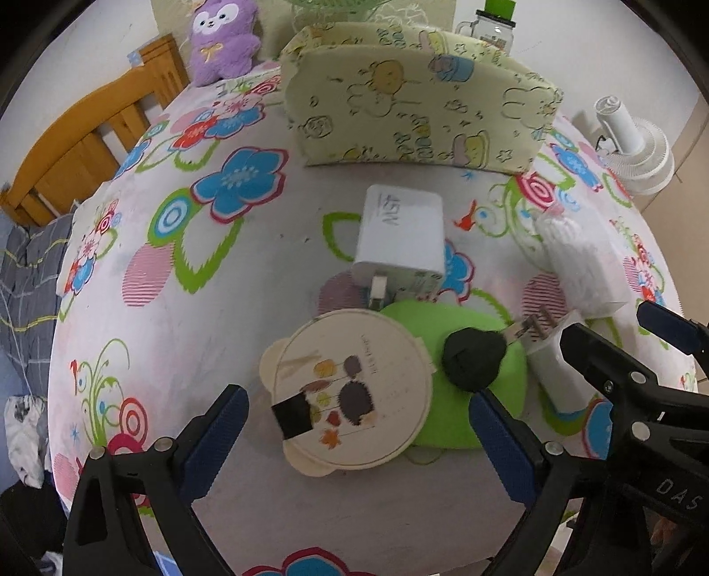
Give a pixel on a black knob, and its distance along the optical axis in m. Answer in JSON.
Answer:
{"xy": [474, 359], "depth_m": 0.120}

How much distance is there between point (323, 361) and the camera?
12.1 cm

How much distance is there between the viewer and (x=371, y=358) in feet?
0.389

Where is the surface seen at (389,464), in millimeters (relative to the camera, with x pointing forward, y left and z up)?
(117, -16, -75)

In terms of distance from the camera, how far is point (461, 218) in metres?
0.172

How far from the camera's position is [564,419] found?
120 mm

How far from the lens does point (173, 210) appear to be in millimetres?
179

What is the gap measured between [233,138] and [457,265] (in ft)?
0.808

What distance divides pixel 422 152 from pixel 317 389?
0.580ft

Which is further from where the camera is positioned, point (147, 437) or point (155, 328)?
point (155, 328)

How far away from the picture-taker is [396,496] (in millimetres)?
111

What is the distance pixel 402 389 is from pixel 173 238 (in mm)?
191

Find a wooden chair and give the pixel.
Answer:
(89, 146)

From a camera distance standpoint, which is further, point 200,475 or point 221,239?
point 221,239

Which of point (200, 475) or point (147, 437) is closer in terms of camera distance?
point (200, 475)

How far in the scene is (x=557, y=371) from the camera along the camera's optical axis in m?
0.113

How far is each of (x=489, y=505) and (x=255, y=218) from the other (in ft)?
0.754

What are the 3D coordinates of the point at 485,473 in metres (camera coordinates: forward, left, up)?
(0.113, -0.067, -0.086)

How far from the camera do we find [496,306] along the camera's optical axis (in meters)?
0.147

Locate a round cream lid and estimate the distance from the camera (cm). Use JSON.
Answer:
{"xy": [349, 390], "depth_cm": 11.5}
